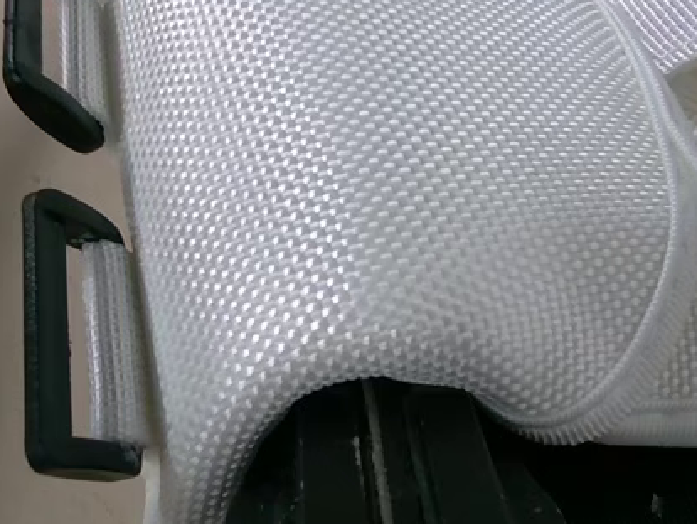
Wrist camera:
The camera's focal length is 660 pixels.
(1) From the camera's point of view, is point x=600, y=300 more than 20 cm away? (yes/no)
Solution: No
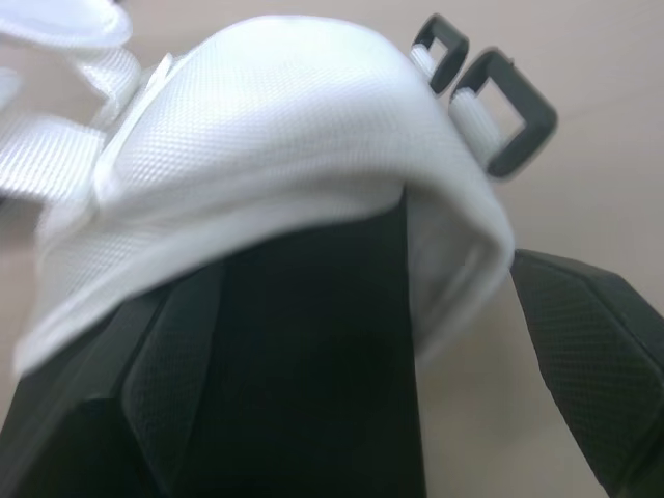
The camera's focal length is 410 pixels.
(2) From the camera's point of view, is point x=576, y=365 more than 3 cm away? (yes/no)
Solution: Yes
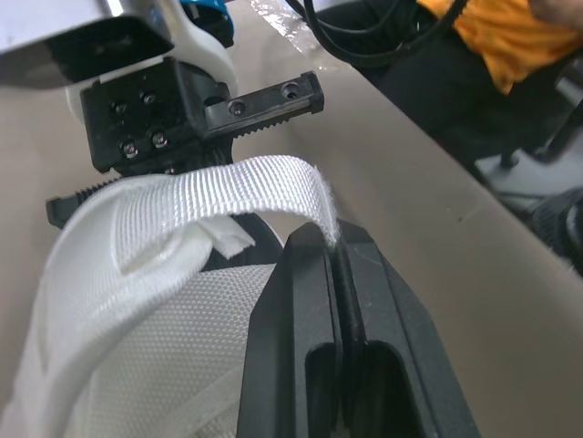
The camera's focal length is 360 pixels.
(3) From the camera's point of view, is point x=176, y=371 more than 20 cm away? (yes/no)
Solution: No
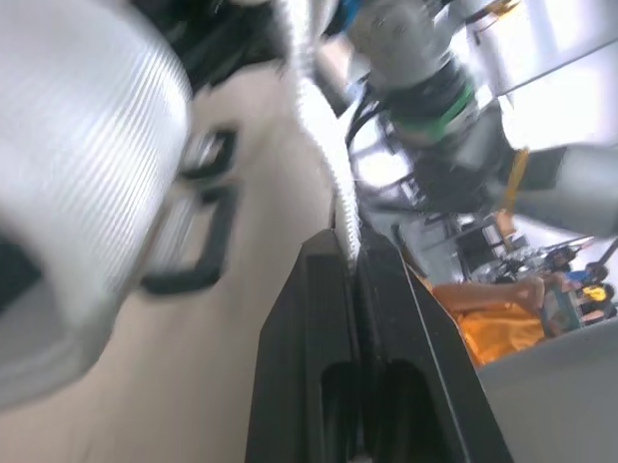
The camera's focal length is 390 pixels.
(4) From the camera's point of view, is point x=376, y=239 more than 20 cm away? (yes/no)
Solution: No
